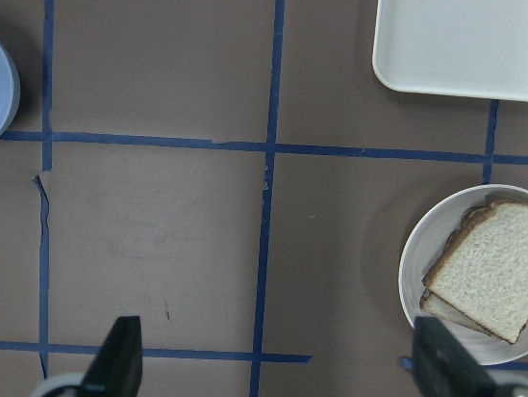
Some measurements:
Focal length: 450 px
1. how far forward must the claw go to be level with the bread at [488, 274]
The bread at [488, 274]: 30.0 cm.
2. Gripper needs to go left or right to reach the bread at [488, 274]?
Easy: right.
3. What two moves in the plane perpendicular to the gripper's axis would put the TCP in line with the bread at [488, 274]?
Move the gripper 24.6 cm right and 8.8 cm down.
